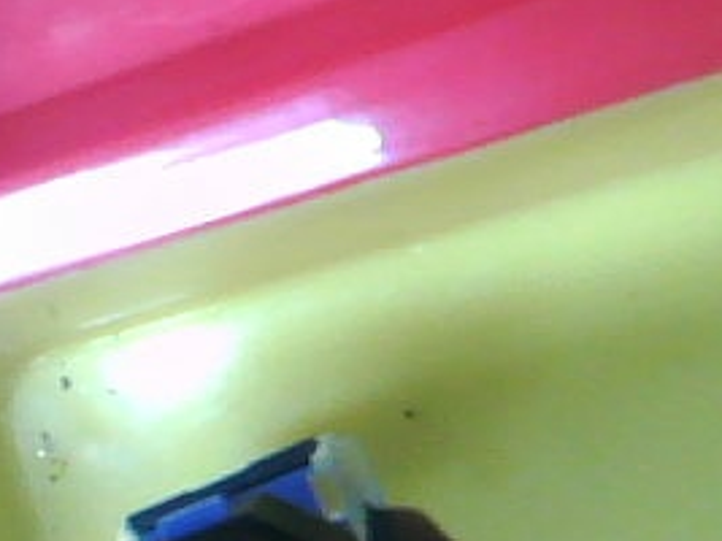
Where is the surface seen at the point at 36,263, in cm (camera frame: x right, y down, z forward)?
(-3.9, -0.1, 15.8)

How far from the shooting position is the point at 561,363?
0.19 m

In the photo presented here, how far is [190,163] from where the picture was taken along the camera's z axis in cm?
15.5

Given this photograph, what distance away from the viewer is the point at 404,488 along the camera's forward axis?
190 mm

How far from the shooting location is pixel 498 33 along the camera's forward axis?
0.15 meters

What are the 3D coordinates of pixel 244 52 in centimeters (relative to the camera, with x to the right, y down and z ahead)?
(-1.5, -2.8, 17.2)

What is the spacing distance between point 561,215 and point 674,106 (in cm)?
2.1

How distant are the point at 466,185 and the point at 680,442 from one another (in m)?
0.05

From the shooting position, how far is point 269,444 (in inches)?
7.53

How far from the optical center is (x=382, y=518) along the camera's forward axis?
0.377 ft

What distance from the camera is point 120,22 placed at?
18.4 centimetres

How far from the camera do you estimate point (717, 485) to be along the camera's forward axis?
18.6 cm

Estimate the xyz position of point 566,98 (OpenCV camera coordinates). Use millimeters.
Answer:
(22, -19, 150)

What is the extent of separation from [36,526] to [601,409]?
82mm

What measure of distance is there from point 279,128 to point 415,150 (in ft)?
0.05

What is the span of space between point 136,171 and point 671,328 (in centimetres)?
7.5

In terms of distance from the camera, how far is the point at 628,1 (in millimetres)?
149
